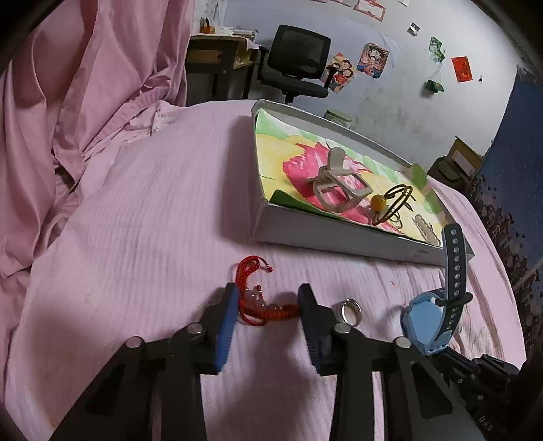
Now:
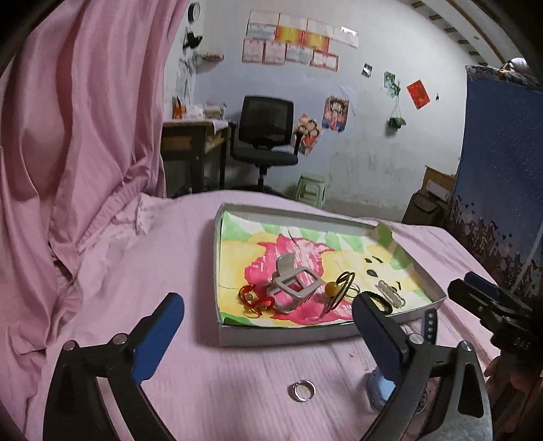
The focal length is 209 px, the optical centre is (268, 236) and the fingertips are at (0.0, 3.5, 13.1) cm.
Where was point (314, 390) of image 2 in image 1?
[360, 314]
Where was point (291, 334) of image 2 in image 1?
[343, 234]
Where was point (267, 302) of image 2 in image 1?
[311, 198]
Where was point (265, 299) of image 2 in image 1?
[308, 195]
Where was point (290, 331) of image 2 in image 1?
[346, 228]
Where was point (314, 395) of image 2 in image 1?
[359, 321]
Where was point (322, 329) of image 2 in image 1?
[378, 236]
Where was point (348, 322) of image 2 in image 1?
[403, 237]
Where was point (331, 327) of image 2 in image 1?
[390, 239]
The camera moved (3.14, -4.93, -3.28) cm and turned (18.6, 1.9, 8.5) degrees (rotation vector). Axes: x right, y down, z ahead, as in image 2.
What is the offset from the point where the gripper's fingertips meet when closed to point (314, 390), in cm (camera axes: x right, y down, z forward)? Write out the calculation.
Match in image 1: (360, 314)
Lens distortion: large, but it has little effect on this depth
Corrected for the turn = (360, 314) rotated by (-18.6, -1.9, -8.5) degrees = (386, 385)
Parallax in x = 386 - 314 = 72 px
Pixels from centre = 386 - 268 = 118 px
Depth = (focal length * move right - pixels from centre * move ahead) / parallax = (209 * 3.14 - 118 * (-3.28)) / 72 = (656.26 - (-387.04)) / 72 = 1043.3 / 72 = 14.5 cm
Right of the camera ≈ 4.1 cm
Down from the camera ≈ 13.6 cm
From the fingertips = (right, down, depth) - fingertips = (4.1, 13.6, 14.5) - (0.0, 3.5, 13.1) = (4.1, 10.1, 1.4) cm
If I closed now, would that point be between the fingertips? no
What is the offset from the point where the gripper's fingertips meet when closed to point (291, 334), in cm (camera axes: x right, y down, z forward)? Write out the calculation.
Match in image 1: (343, 234)
Lens distortion: small
Corrected for the turn = (343, 234) rotated by (-18.6, -1.9, -8.5) degrees = (342, 292)
Parallax in x = 342 - 291 = 51 px
Pixels from centre = 342 - 268 = 74 px
Depth = (focal length * move right - pixels from centre * move ahead) / parallax = (209 * 3.14 - 74 * (-3.28)) / 51 = (656.26 - (-242.72)) / 51 = 898.98 / 51 = 17.6 cm
Right of the camera ≈ 2.1 cm
Down from the camera ≈ 8.9 cm
From the fingertips = (right, down, depth) - fingertips = (2.1, 8.9, 17.6) - (0.0, 3.5, 13.1) = (2.1, 5.4, 4.5) cm
If I closed now, would that point be between the fingertips? no
